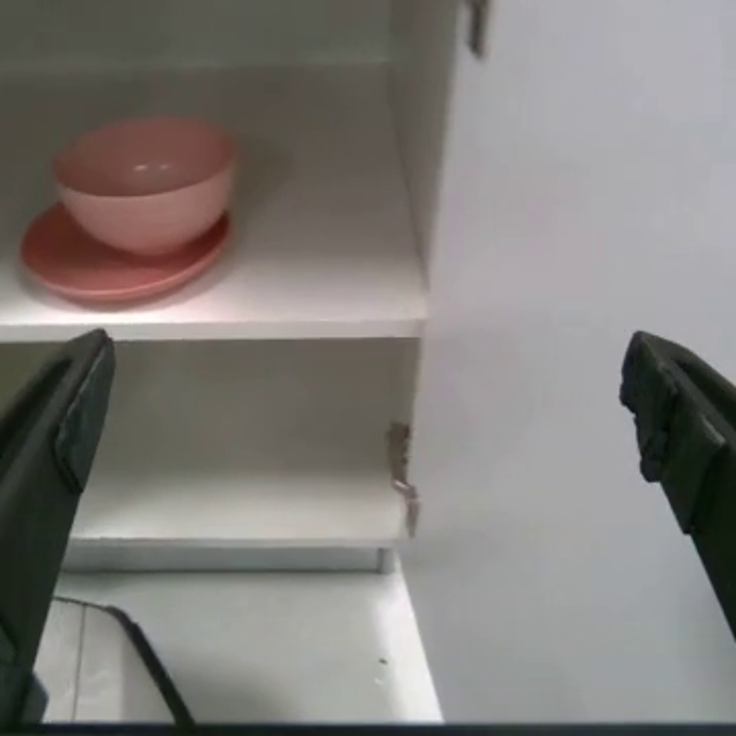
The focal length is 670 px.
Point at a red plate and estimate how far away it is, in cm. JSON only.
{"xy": [84, 266], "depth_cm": 50.9}
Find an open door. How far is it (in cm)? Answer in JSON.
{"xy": [698, 307], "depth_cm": 19.2}
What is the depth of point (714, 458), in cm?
9.3
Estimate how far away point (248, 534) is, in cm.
68.7
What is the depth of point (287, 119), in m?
0.694
